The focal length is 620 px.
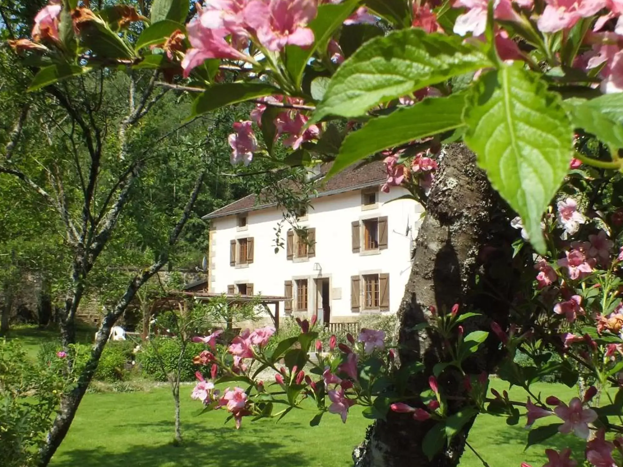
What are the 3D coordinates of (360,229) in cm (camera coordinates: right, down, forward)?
(174, -14, 2192)

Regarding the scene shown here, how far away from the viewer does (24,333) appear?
88.2 ft

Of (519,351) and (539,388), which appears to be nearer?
(519,351)

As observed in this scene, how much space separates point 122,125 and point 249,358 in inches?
178

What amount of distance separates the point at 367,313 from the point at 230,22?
20.9 metres

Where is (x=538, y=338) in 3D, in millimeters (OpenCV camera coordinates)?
(598, 278, 1634)

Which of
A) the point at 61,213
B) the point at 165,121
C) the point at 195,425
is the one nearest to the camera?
the point at 61,213

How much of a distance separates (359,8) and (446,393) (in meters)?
0.93

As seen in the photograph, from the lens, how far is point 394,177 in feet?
6.18

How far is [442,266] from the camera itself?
1.44 metres

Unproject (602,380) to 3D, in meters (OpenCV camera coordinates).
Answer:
(0.59, 0.30, 1.27)

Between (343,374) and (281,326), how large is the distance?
21.2 m

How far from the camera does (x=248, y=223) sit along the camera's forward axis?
25.8 metres

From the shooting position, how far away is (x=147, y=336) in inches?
548

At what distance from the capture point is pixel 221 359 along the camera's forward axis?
1626 mm

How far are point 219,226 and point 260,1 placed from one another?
2684 cm

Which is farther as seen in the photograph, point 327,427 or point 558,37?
point 327,427

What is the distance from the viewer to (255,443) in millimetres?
9609

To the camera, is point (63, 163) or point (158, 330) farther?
point (158, 330)

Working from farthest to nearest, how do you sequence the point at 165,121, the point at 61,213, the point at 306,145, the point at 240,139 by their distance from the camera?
1. the point at 165,121
2. the point at 61,213
3. the point at 240,139
4. the point at 306,145

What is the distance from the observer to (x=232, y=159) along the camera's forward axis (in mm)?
1260

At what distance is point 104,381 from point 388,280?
968cm

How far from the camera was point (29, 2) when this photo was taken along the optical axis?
3665mm
